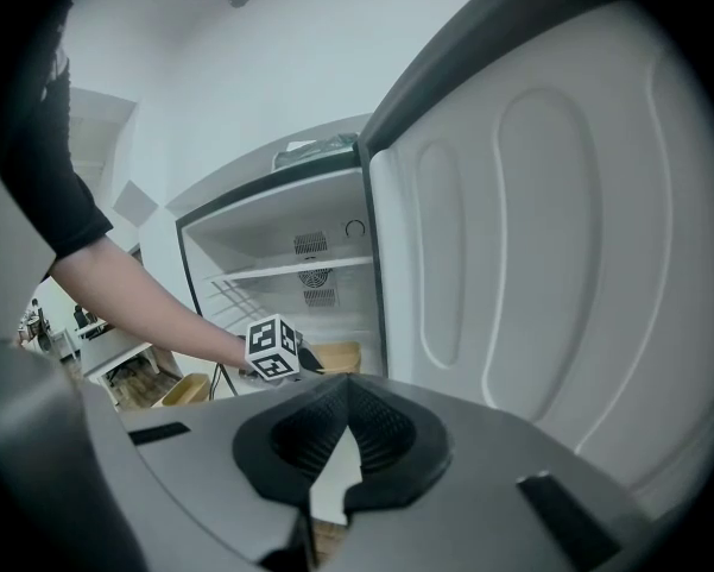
Q: distance camera the container at pixel [336, 356]
A: 466 mm
Q: distance camera point [485, 145]
A: 54 mm
Q: distance camera point [462, 275]
A: 89 mm
Q: distance camera point [290, 251]
A: 458 mm
Q: distance camera point [493, 310]
A: 74 mm
Q: distance camera point [371, 450]
A: 73 mm
